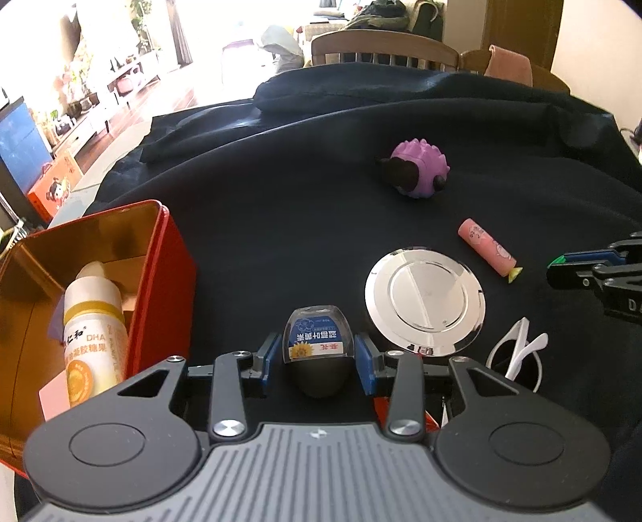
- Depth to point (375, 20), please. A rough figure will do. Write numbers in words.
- fifty inches
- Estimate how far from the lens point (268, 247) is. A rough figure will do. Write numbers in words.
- nine inches
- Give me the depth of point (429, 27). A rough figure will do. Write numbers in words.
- fifty-four inches
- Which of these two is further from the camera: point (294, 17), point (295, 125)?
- point (294, 17)
